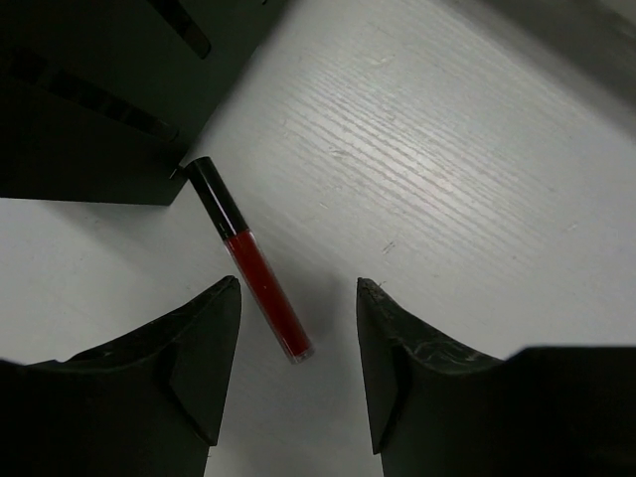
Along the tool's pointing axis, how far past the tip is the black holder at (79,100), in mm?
Looks like 8 mm.
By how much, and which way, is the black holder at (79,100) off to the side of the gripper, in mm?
My estimate is 53 mm to the left.
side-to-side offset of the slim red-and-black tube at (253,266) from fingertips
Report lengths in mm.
Roughly 21 mm to the left.
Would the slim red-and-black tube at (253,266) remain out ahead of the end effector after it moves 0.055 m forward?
No
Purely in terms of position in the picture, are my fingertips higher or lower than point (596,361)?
The fingertips are higher in the picture.
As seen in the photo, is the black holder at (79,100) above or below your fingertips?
In the photo, the black holder at (79,100) is above the fingertips.
